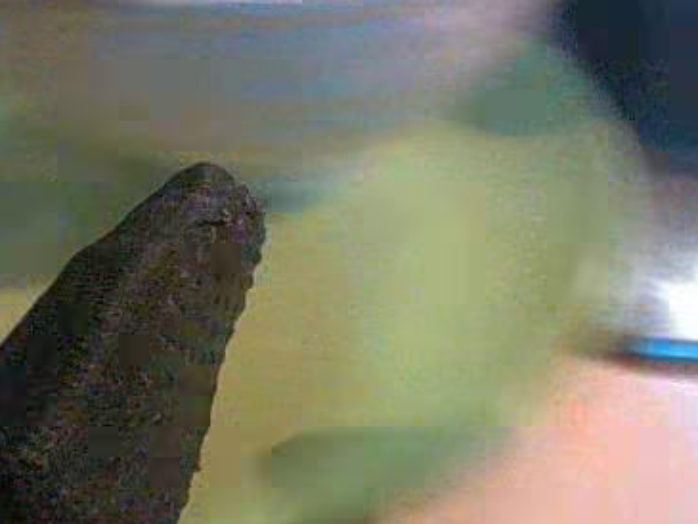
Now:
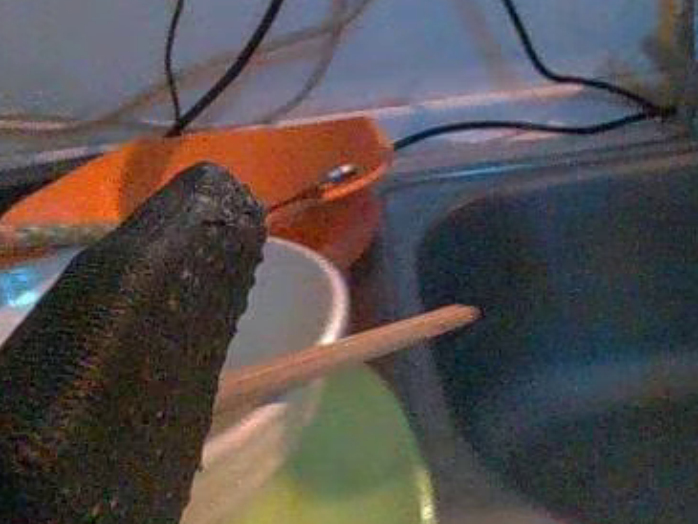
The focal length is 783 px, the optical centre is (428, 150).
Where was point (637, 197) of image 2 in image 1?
out of view
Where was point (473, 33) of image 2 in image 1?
out of view
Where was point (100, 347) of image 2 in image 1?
on the gripper
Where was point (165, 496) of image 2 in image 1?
on the gripper
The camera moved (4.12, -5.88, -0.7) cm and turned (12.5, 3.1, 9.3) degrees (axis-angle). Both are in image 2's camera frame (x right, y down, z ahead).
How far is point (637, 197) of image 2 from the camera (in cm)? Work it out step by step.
In image 1: out of view, so can't triangulate
Depth ≈ 52.9 cm
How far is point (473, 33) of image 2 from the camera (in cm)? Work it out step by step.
In image 1: out of view, so can't triangulate
Depth ≈ 56.7 cm
